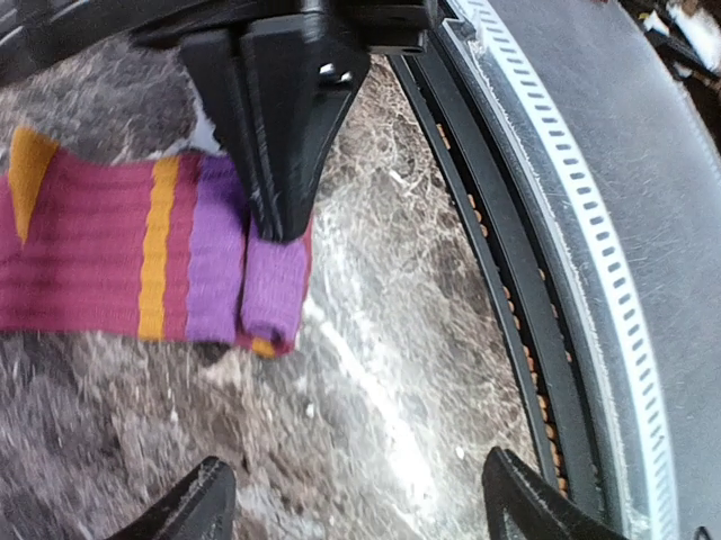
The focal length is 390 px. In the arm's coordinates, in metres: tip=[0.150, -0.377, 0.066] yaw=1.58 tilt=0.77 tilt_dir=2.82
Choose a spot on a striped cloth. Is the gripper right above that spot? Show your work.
Striped cloth: at (147, 250)
Going straight down, the gripper lands at: (319, 447)
Error right in the image ≈ -0.070 m
Error up in the image ≈ 0.073 m
Image right, in the arm's axes = (cos(yaw), sin(yaw)) = (cos(1.58), sin(1.58)) = (-0.009, 1.000)
Image up, in the arm's axes = (-sin(yaw), cos(yaw)) = (-1.000, -0.009)
Move = error right × image right + error up × image up = -0.070 × (-0.009, 1.000) + 0.073 × (-1.000, -0.009) = (-0.072, -0.071) m
Target = tip + move = (0.150, -0.377) + (-0.072, -0.071) = (0.078, -0.448) m
Distance to move = √((-0.072)² + (-0.071)²) = 0.101 m
Lined up (within 0.02 m)? 0.101 ≥ 0.02, so no
